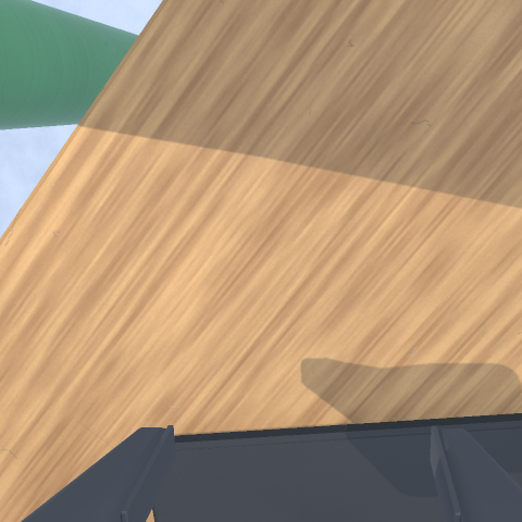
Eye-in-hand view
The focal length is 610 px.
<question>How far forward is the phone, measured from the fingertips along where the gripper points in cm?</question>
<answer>5.4</answer>
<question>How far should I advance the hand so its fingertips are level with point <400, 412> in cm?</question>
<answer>6.2</answer>
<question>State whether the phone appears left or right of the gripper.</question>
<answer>right</answer>
